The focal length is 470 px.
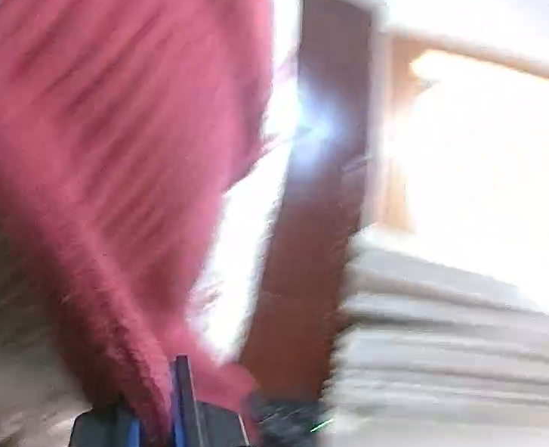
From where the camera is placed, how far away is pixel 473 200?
5.621ft

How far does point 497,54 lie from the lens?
1869 mm

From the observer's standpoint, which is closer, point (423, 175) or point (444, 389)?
point (444, 389)

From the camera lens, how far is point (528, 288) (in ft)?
4.368

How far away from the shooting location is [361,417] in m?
1.227

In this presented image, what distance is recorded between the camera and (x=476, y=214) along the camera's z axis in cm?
169.4

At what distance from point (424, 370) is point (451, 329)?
15.6 centimetres

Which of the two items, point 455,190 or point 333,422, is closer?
point 333,422

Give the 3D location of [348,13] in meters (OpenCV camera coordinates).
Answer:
(0.358, -0.887, 1.830)

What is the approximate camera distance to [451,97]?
187.9 cm

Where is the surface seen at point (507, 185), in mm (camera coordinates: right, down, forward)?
(973, -163, 1733)

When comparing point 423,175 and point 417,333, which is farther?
point 423,175

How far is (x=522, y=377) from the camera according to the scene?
1257 mm

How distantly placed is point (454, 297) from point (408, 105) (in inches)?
31.66

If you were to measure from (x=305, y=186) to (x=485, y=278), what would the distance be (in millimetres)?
653

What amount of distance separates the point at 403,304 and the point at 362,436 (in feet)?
1.327

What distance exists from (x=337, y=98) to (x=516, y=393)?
1.172 meters

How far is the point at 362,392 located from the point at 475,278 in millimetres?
490

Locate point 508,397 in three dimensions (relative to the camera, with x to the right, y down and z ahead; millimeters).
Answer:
(763, 504, 1240)

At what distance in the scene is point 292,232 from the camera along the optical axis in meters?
1.428

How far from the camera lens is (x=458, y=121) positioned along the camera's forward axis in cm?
183.8
